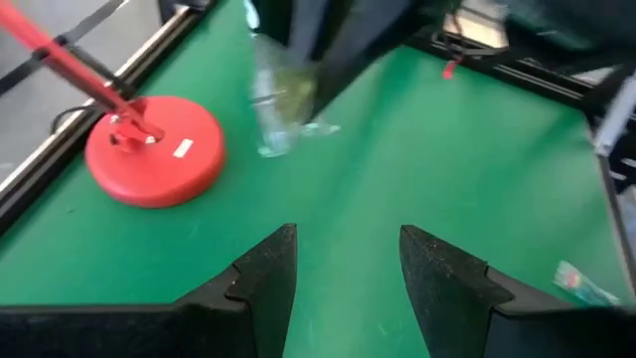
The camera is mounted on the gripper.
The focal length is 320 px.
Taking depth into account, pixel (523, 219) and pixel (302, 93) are 438 mm apart.
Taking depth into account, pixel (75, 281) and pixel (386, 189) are 356 mm apart.
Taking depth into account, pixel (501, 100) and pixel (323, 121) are 350 mm apart.
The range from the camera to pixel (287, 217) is 382 mm.
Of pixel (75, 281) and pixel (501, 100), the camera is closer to pixel (75, 281).
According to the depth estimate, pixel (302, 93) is 138 mm from the camera.
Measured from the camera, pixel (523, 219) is 451 mm away.
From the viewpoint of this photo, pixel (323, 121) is 471 mm away.
